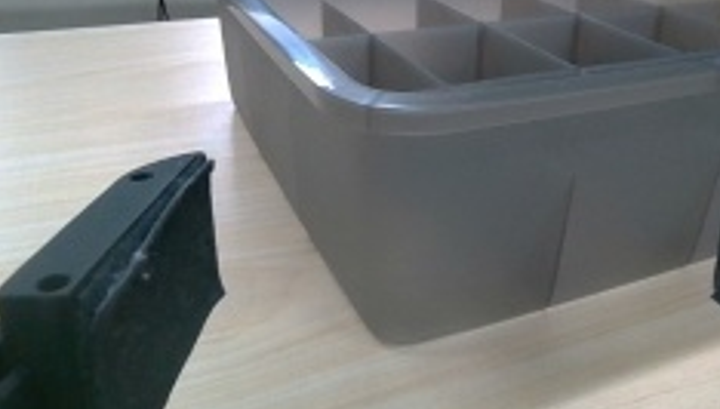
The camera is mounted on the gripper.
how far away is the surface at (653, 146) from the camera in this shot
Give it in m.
about 0.186 m
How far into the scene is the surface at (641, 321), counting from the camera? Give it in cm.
about 20.6 cm
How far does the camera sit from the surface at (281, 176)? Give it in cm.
about 27.1 cm
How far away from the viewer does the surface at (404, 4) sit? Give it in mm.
about 378 mm
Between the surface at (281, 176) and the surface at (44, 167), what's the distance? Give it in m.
about 0.113 m
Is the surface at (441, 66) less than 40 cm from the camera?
yes
